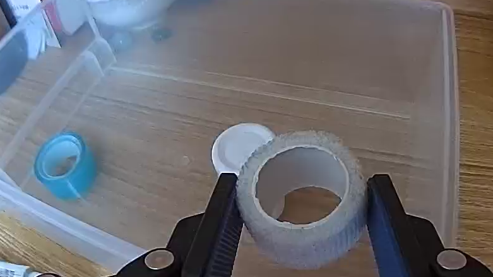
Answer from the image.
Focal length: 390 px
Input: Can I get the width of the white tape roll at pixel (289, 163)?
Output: 3.7 centimeters.
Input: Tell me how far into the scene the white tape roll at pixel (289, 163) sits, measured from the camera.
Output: 12.4 centimeters.
